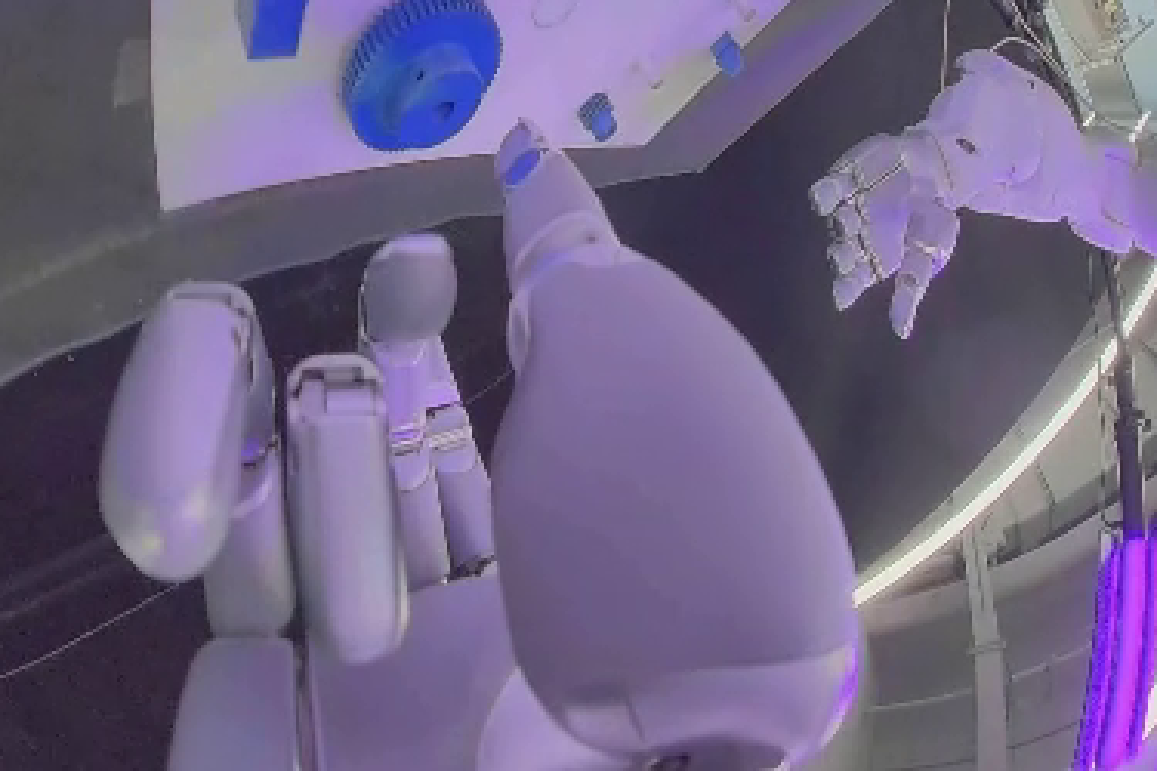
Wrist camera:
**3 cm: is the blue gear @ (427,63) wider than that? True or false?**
true

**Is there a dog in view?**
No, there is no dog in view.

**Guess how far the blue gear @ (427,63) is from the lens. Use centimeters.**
~12.2 cm

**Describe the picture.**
A pale robotic hand reaches toward a light-coloured surface holding blue parts, including a large gear, while another robotic hand hangs at the right.

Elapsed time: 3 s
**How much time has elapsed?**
3 seconds

